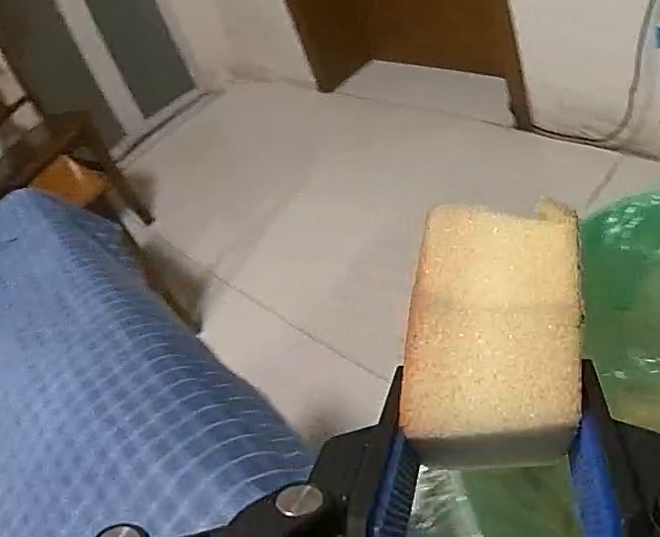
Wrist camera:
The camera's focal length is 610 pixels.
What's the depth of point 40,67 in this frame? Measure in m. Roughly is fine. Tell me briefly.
The range from the camera to point 40,67 is 2.11 metres.

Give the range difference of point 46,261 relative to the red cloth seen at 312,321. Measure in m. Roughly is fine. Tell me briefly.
This photo doesn't show any red cloth.

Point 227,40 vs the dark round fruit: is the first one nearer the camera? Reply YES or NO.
I'd need a view that shows the dark round fruit, and this one doesn't.

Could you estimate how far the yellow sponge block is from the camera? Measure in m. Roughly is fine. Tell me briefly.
Looking through the camera, the yellow sponge block is about 0.11 metres away.

